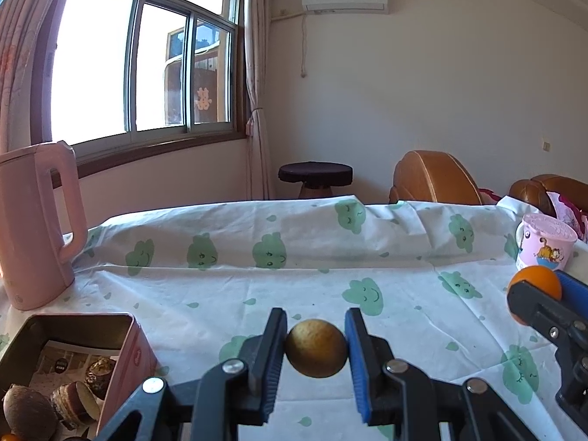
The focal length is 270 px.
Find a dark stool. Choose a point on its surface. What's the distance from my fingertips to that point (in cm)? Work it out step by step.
Where the fingertips would meet: pixel (314, 318), depth ≈ 13.1 cm
Dark stool: pixel (316, 175), depth ≈ 195.2 cm
Ahead = object depth − fingertip depth = 195.2 − 13.1 = 182.1 cm
Right of the fingertips ≈ 1.2 cm
Down from the fingertips ≈ -58.3 cm
Total distance = √(ahead² + right² + down²) = √(182.1² + 1.2² + (-58.3)²) = 191.2 cm
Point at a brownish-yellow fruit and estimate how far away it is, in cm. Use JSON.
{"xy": [316, 349], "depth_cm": 10.1}
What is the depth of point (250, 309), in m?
0.263
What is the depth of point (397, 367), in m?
0.078
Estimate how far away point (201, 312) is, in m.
0.252
